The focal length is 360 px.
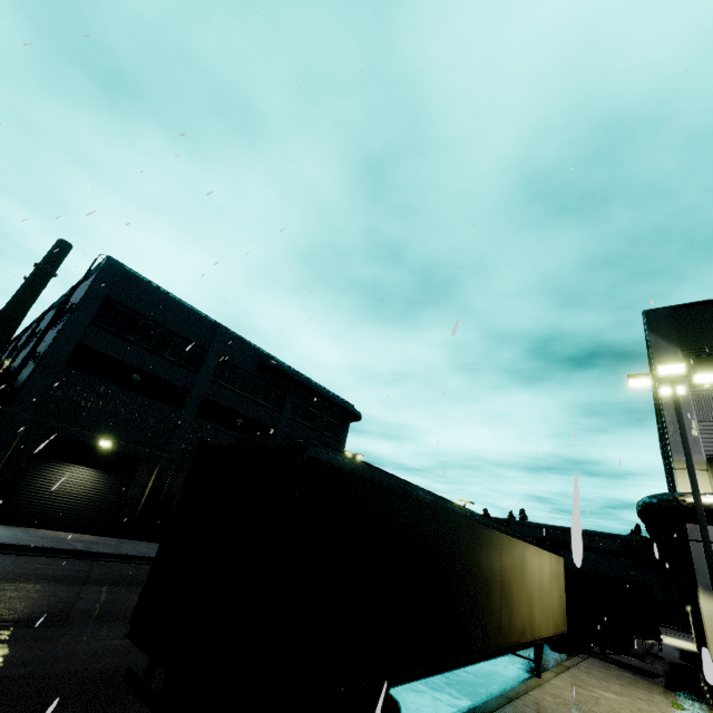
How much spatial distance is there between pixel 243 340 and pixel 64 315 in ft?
38.7

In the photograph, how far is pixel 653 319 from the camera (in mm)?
16812

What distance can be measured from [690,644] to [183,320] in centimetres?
4944

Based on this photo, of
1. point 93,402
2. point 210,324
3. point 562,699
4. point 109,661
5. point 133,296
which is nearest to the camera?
point 109,661

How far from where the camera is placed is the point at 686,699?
484 inches

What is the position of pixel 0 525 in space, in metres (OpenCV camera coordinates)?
(-16.57, 7.86, 16.59)

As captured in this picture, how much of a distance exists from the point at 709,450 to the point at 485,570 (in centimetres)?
1196

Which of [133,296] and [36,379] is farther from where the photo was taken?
[133,296]

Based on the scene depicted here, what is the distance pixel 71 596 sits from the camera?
10.0 metres

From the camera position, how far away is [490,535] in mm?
8906

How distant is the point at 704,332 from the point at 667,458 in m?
8.72

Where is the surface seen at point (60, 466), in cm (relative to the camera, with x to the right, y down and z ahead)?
(-1593, 591, 1920)

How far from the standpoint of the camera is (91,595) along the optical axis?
1048cm

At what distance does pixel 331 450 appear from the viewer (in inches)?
195

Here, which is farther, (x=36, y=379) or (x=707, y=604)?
(x=36, y=379)

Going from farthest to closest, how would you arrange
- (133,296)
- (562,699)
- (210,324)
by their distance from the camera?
(210,324) → (133,296) → (562,699)

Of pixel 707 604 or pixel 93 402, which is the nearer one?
pixel 707 604

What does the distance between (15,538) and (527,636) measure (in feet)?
62.9

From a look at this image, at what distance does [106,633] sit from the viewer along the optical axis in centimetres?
811

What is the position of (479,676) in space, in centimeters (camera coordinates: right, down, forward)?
(372, 969, 1078)

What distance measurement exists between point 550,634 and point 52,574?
54.2ft

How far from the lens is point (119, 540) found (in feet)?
64.2

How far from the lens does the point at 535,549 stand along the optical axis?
1166 cm
